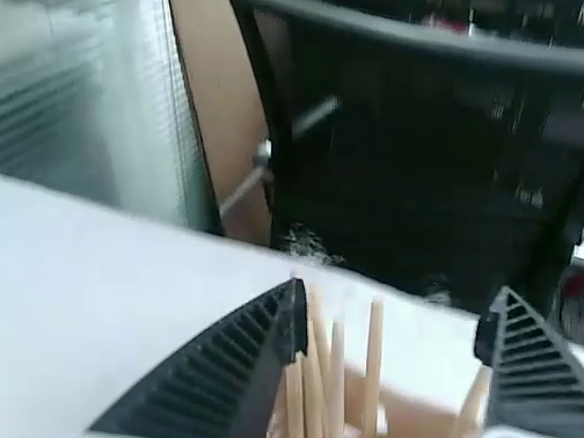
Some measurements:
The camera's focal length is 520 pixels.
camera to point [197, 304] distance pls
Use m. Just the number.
0.437

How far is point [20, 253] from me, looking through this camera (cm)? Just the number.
48.5

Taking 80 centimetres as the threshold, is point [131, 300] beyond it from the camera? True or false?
False.

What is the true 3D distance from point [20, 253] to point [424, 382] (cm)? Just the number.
36.4

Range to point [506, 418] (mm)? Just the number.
80

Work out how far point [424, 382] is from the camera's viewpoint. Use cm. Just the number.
37.0

